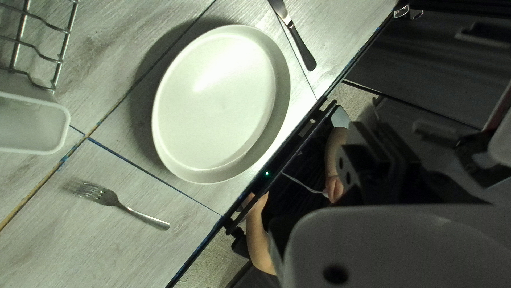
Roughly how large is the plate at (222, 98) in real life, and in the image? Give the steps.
Actual size: about 24.9 cm
Edge pixels: (170, 171), (270, 37)
Size in pixels = sqrt((270 - 170)^2 + (171 - 37)^2) = 167 px
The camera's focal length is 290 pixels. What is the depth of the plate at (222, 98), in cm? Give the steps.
Depth = focal length * actual size / size in pixels = 290 * 24.9 / 167 = 43.2 cm
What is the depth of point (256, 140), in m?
0.54
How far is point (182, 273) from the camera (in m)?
0.57
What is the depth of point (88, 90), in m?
0.33
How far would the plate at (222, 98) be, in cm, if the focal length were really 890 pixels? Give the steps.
Depth = focal length * actual size / size in pixels = 890 * 24.9 / 167 = 132.7 cm
